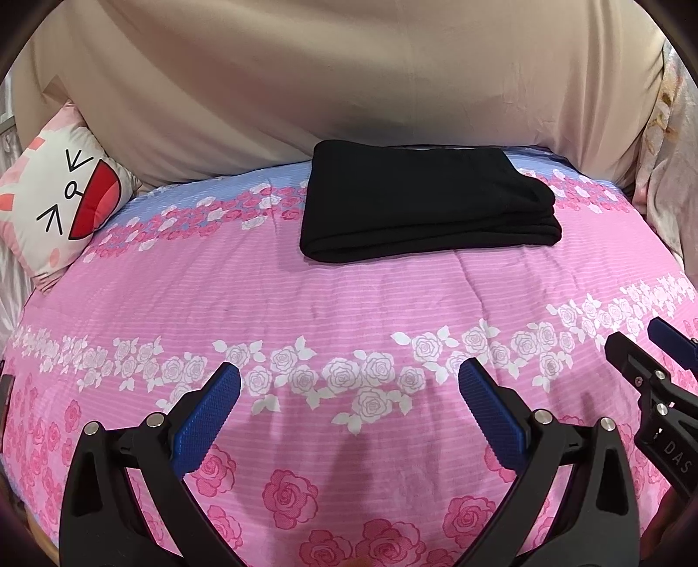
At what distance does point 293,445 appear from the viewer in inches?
5.47

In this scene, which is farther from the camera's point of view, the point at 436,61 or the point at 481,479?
the point at 436,61

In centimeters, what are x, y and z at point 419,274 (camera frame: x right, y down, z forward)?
(6.4, -0.9, 23.4)

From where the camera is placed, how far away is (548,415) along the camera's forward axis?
6.1 centimetres

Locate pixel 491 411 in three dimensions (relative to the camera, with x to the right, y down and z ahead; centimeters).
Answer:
(5.0, 4.4, 7.6)

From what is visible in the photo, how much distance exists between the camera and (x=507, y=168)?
0.28 m

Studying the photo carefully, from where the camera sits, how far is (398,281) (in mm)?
229

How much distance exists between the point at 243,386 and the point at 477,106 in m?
0.47

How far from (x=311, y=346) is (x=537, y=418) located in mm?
156

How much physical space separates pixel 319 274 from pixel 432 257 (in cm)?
10.8

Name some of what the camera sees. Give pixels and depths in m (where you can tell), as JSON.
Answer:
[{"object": "cartoon-face pillow", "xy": [60, 196]}, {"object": "beige sheet", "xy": [349, 78], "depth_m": 0.287}, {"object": "pink rose-print bedspread", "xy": [349, 305], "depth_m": 0.215}, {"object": "black pants", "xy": [428, 201], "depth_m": 0.239}]

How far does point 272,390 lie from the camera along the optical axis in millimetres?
167

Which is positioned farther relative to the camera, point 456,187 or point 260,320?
point 456,187

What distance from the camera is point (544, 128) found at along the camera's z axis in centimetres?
33.7

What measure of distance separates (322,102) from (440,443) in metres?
0.42

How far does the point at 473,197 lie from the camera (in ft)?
0.78

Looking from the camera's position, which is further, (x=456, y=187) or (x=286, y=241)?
(x=286, y=241)

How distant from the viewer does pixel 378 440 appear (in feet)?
0.45
